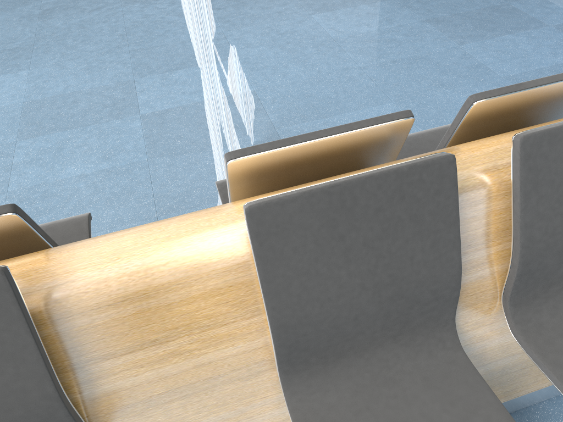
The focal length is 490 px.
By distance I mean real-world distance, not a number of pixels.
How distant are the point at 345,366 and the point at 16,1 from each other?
5.07m

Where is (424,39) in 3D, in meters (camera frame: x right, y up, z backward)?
(1.03, 1.23, -3.51)

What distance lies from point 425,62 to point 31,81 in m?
2.75

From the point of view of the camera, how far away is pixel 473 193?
121 cm

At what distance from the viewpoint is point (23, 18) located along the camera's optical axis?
14.4 ft

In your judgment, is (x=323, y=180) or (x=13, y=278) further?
(x=323, y=180)

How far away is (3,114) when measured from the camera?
316 cm

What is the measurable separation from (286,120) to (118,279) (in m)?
1.96

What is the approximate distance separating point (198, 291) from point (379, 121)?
0.60 meters

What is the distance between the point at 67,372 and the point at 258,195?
60 centimetres

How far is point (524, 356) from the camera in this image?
4.82 ft

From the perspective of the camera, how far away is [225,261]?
3.64 feet

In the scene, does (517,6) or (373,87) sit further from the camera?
(517,6)

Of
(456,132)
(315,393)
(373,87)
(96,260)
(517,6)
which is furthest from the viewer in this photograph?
(517,6)

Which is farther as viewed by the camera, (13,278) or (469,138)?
(469,138)

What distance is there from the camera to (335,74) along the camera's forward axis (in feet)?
10.6

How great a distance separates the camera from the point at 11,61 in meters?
3.75

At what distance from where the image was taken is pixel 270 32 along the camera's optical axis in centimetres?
379

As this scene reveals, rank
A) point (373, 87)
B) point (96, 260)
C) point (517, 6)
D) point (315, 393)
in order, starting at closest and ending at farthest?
point (96, 260) < point (315, 393) < point (373, 87) < point (517, 6)

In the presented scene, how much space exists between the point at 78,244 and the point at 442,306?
2.96 ft

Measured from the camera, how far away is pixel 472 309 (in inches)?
53.2

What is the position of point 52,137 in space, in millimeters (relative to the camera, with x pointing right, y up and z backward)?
(-1370, 439, -2917)

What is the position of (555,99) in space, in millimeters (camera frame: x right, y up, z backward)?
(771, 313, -1371)
